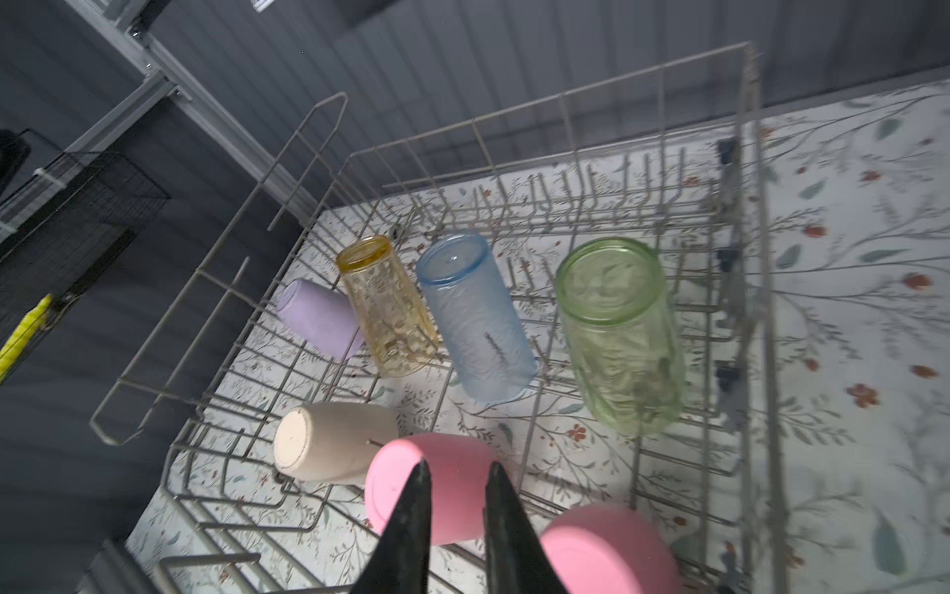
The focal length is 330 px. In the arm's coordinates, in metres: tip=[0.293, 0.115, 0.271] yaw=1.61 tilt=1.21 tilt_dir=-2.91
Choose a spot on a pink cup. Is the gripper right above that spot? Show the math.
Pink cup: at (460, 459)
Where the gripper would land: (563, 535)
Error right in the image ≈ -0.079 m
Error up in the image ≈ 0.053 m
Image right, in the arm's axes = (cos(yaw), sin(yaw)) = (cos(1.61), sin(1.61)) = (-0.039, 0.999)
Image up, in the arm's axes = (-sin(yaw), cos(yaw)) = (-0.999, -0.039)
Move = error right × image right + error up × image up = -0.079 × (-0.039, 0.999) + 0.053 × (-0.999, -0.039) = (-0.050, -0.081) m
Target = tip + move = (0.293, 0.115) + (-0.050, -0.081) = (0.243, 0.034) m
Length of the move = √((-0.050)² + (-0.081)²) = 0.095 m
Lined up (within 0.02 m)? 0.095 ≥ 0.02, so no
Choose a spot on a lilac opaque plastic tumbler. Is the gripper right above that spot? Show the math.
Lilac opaque plastic tumbler: at (314, 310)
Where the gripper would land: (563, 535)
Error right in the image ≈ -0.276 m
Error up in the image ≈ 0.234 m
Image right, in the arm's axes = (cos(yaw), sin(yaw)) = (cos(1.61), sin(1.61)) = (-0.039, 0.999)
Image up, in the arm's axes = (-sin(yaw), cos(yaw)) = (-0.999, -0.039)
Move = error right × image right + error up × image up = -0.276 × (-0.039, 0.999) + 0.234 × (-0.999, -0.039) = (-0.223, -0.285) m
Target = tip + move = (0.293, 0.115) + (-0.223, -0.285) = (0.070, -0.170) m
Length of the move = √((-0.223)² + (-0.285)²) = 0.362 m
Lined up (within 0.02 m)? 0.362 ≥ 0.02, so no
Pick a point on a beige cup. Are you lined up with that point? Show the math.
Beige cup: at (324, 450)
Where the gripper would land: (563, 535)
Error right in the image ≈ -0.206 m
Error up in the image ≈ 0.068 m
Image right, in the arm's axes = (cos(yaw), sin(yaw)) = (cos(1.61), sin(1.61)) = (-0.039, 0.999)
Image up, in the arm's axes = (-sin(yaw), cos(yaw)) = (-0.999, -0.039)
Move = error right × image right + error up × image up = -0.206 × (-0.039, 0.999) + 0.068 × (-0.999, -0.039) = (-0.060, -0.208) m
Target = tip + move = (0.293, 0.115) + (-0.060, -0.208) = (0.233, -0.093) m
Length of the move = √((-0.060)² + (-0.208)²) = 0.216 m
Lined up (within 0.02 m)? 0.216 ≥ 0.02, so no
